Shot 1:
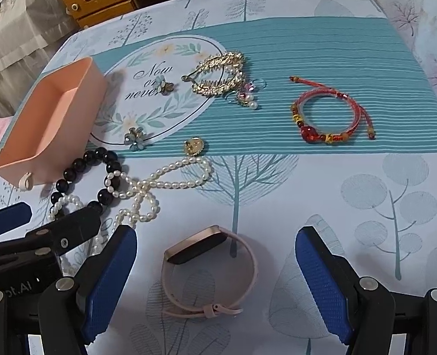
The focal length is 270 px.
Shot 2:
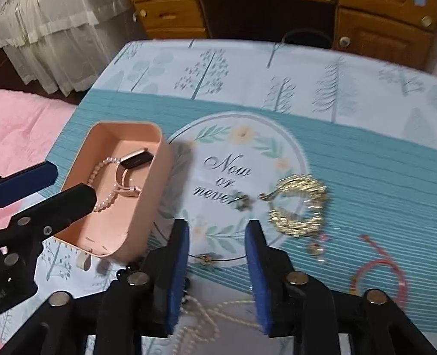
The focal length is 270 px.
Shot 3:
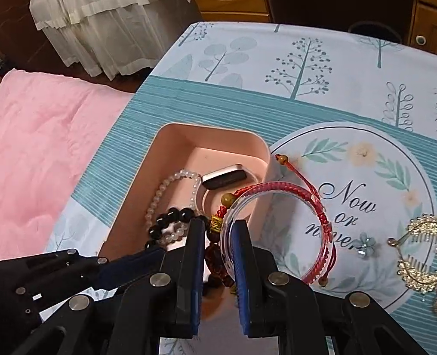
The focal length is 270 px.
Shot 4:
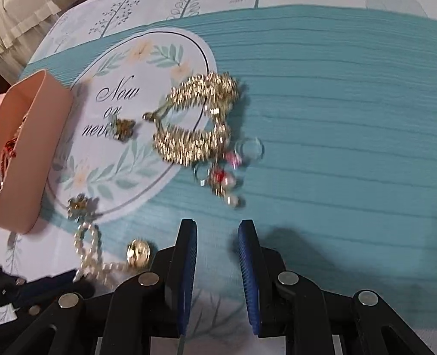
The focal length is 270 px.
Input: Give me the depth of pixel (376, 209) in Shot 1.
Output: Pixel (376, 209) in Shot 1 sits about 16.8 cm away.
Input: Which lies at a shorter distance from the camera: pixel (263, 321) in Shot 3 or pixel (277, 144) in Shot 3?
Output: Closer: pixel (263, 321) in Shot 3
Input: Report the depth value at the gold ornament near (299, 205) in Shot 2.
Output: Approximately 28.2 cm.
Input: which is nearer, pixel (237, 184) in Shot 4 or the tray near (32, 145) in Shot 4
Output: pixel (237, 184) in Shot 4
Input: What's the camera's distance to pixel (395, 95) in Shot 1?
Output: Depth: 21.0 cm.
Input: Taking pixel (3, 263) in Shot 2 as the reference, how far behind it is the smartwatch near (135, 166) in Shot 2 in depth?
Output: Approximately 27.3 cm.
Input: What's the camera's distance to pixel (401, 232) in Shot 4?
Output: 11.3 cm.
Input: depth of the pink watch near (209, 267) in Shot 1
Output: About 18.2 cm.
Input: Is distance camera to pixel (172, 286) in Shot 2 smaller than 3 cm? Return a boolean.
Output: False
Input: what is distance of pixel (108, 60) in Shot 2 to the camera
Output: Roughly 115.8 cm.
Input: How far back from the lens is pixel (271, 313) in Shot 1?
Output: 15.6 cm.
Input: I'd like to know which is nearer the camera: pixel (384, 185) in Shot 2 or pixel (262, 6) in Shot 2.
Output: Pixel (384, 185) in Shot 2 is closer.
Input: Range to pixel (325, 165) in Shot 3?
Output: It's roughly 24.8 cm from the lens.
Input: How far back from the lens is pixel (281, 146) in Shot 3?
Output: I'd say 27.3 cm.
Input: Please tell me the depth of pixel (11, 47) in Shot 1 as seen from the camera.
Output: I'd estimate 94.8 cm.
